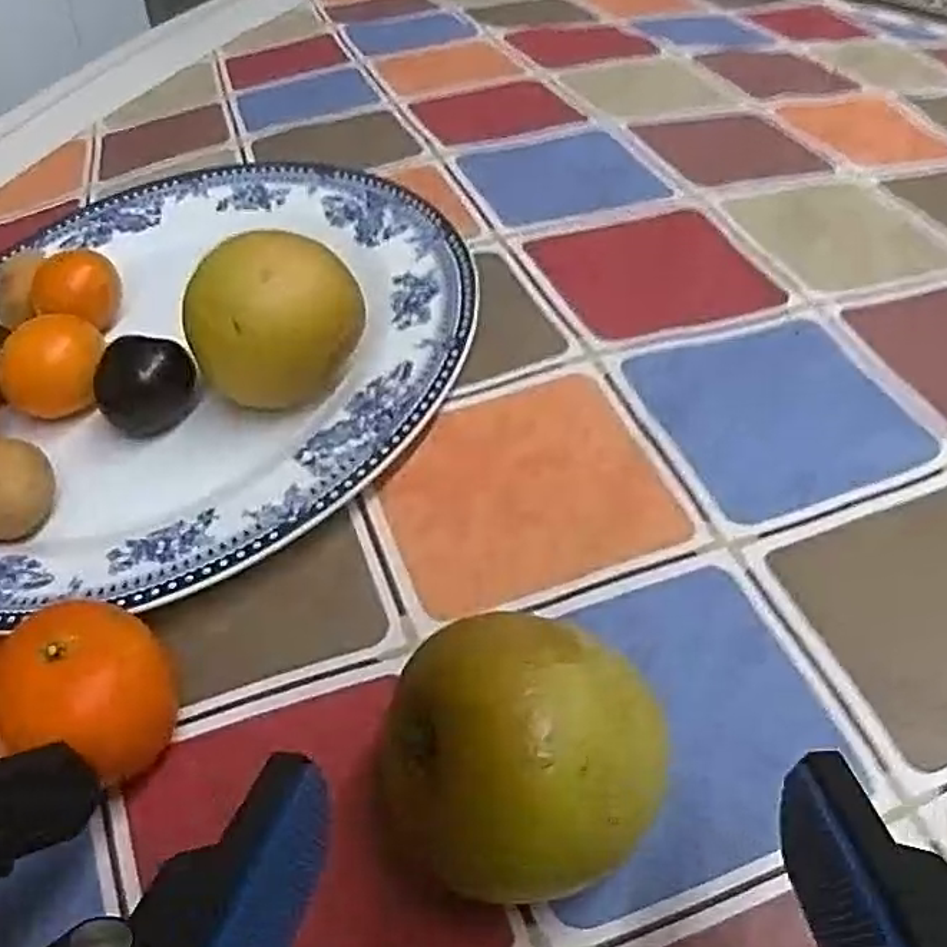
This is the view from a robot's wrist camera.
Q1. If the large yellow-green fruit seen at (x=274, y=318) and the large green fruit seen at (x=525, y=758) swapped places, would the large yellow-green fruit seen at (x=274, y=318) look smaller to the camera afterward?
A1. no

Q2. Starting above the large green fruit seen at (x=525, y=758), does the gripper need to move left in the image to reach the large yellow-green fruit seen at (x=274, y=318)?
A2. yes

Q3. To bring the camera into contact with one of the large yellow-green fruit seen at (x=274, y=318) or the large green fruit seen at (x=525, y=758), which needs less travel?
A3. the large green fruit

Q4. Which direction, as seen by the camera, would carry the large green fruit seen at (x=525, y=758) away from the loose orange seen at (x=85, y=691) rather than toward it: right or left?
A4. right

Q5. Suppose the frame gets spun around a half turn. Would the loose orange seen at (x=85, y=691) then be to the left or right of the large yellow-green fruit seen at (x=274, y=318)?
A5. right

